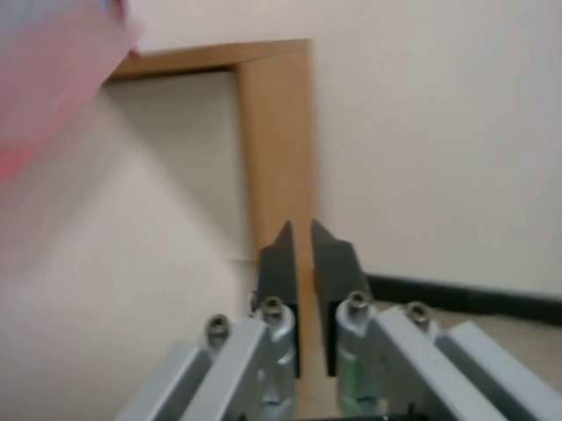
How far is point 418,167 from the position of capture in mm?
593

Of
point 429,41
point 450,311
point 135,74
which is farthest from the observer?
point 450,311

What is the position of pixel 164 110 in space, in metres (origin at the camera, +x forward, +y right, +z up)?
(0.297, -0.121, 0.079)

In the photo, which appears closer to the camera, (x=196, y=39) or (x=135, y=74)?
(x=135, y=74)

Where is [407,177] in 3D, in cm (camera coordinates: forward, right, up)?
(60.6, 27.1, 5.4)

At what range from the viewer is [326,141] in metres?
0.63

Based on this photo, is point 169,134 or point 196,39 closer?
point 169,134

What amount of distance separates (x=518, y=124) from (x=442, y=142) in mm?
125

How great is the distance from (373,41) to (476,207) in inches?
13.13

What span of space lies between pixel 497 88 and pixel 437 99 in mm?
97

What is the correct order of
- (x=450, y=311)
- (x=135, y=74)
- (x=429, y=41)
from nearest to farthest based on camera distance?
(x=135, y=74) → (x=429, y=41) → (x=450, y=311)

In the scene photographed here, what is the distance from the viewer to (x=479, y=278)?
0.64 m

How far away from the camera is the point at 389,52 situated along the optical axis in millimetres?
540

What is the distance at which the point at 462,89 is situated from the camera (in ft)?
1.73

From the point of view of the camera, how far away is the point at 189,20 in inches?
24.65

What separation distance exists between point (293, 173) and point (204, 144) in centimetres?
14.9

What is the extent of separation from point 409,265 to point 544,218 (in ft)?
0.85

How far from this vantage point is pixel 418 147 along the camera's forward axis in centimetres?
58.1

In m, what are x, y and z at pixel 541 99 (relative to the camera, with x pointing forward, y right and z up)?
(0.498, 0.461, 0.149)

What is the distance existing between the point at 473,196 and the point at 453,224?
5.9 cm

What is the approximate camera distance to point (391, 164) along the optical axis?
607 mm

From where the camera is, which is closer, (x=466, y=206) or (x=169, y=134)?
(x=169, y=134)

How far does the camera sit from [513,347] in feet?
1.83
